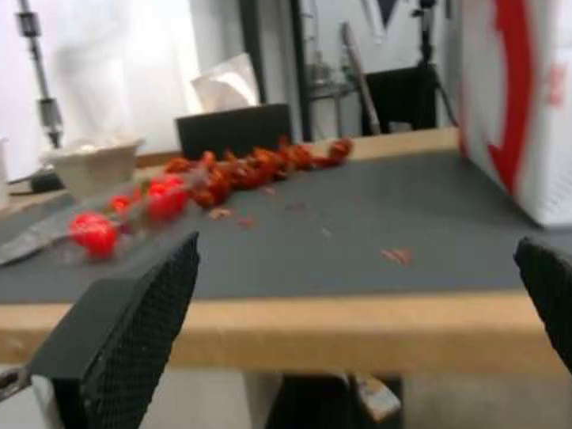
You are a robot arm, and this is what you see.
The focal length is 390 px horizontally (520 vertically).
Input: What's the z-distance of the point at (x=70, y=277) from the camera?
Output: roughly 358 millimetres
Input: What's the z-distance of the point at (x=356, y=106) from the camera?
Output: roughly 2648 millimetres
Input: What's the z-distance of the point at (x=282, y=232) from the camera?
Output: roughly 367 millimetres
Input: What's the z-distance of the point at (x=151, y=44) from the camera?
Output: roughly 897 millimetres
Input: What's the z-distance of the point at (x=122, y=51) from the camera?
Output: roughly 975 millimetres
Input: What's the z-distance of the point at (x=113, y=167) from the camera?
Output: roughly 606 millimetres
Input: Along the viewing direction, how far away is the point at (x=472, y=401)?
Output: roughly 1239 millimetres
